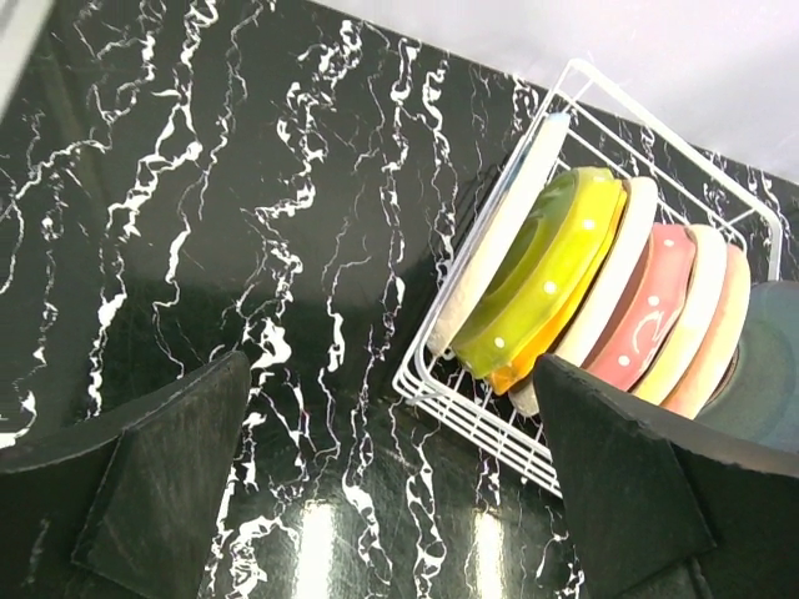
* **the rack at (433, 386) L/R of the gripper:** right
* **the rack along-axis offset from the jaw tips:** 8.6 centimetres
